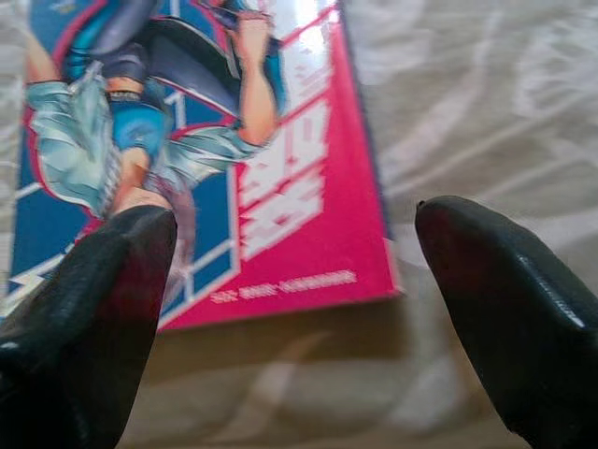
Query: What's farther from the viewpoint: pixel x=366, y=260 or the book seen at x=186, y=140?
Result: The book seen at x=186, y=140
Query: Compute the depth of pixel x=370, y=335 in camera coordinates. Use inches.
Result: 4.4in
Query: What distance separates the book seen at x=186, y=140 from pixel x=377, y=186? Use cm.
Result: 7.2cm
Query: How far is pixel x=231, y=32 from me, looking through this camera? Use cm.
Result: 14.6cm
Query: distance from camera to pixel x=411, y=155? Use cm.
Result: 11.8cm
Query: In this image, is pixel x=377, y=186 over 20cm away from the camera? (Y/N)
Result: N
